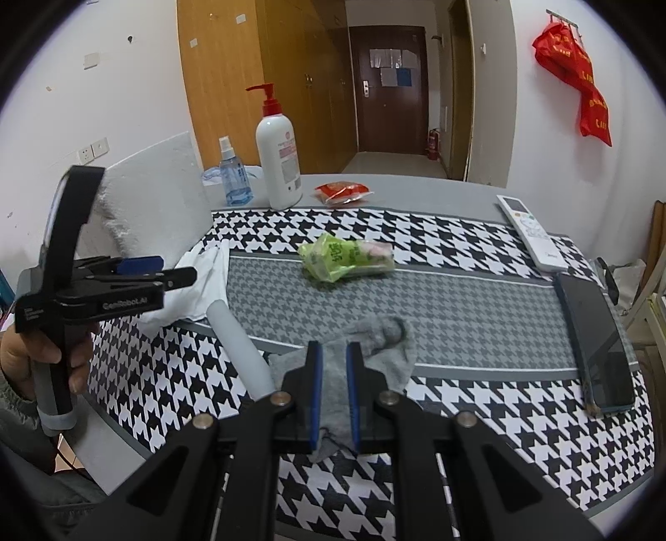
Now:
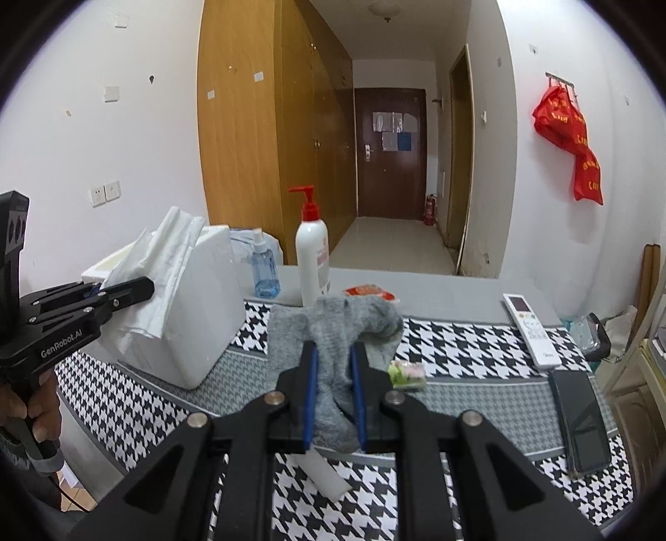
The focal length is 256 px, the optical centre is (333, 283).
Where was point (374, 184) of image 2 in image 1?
[375, 119]
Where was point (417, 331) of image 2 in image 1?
[393, 221]
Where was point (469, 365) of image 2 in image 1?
[453, 256]
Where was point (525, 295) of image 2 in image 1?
[523, 201]
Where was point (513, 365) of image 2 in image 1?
[509, 262]
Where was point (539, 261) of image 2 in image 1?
[544, 194]
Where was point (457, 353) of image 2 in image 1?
[439, 243]
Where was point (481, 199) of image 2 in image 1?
[483, 130]
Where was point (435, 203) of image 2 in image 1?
[438, 137]
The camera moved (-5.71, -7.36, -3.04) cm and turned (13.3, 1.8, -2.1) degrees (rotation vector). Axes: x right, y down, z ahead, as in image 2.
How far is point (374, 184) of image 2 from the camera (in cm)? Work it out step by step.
Same point in image 1: (375, 119)
Lens distortion: too large to triangulate
Estimated depth: about 359.5 cm
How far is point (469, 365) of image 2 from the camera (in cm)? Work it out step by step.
Same point in image 1: (453, 256)
Lens distortion: too large to triangulate
Estimated depth: about 29.2 cm
